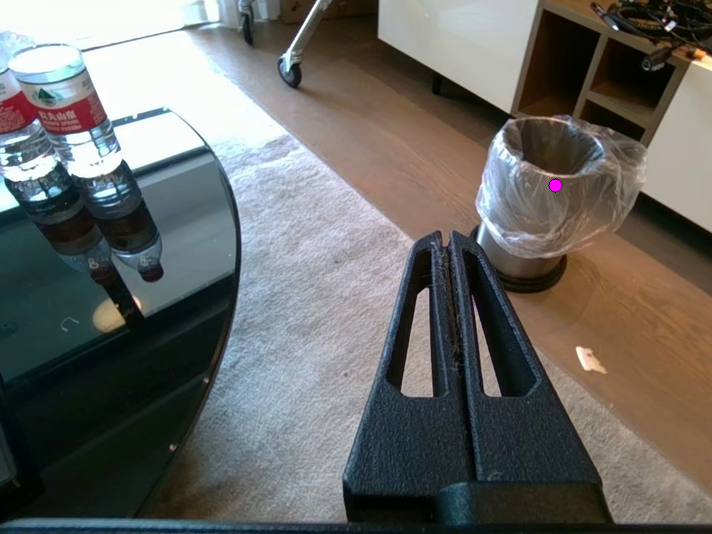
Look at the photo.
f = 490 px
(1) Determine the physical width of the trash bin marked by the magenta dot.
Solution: 26.5 cm
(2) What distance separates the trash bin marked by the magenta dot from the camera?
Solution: 84.2 cm
